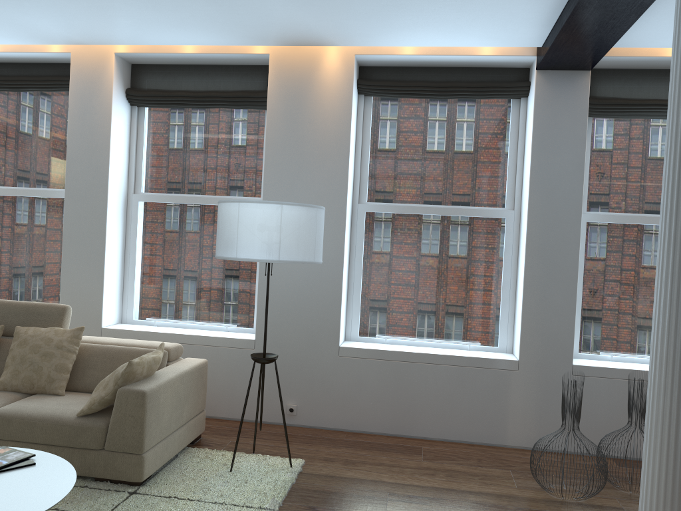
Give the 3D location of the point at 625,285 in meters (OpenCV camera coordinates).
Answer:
(2.28, 0.24, 4.72)

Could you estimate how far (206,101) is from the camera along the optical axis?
510 centimetres

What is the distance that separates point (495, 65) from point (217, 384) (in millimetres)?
3448

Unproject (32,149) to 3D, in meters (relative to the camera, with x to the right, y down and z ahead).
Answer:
(-2.86, -0.99, 5.49)

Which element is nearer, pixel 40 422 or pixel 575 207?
pixel 40 422

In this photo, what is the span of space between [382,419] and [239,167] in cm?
247

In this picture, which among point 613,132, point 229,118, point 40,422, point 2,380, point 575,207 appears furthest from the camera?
point 229,118

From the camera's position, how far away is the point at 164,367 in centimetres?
403

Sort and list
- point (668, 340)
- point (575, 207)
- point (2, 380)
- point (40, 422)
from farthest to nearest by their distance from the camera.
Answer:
point (575, 207) → point (2, 380) → point (40, 422) → point (668, 340)

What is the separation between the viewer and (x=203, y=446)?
13.8 feet

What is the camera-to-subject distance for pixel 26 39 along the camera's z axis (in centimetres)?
473

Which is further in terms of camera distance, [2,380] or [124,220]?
[124,220]

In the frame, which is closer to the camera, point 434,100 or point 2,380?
point 2,380

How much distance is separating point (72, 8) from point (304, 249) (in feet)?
7.65

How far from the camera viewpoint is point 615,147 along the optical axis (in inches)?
187

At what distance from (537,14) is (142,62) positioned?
131 inches

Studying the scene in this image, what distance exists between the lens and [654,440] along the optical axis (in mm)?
2165

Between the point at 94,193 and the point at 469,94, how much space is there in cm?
324

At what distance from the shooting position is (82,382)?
13.2 feet

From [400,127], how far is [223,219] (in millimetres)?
2022

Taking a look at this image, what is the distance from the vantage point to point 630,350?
4720 mm

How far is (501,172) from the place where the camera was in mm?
4889

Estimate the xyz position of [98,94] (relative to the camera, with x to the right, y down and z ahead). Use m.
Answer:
(-2.05, -1.37, 4.99)
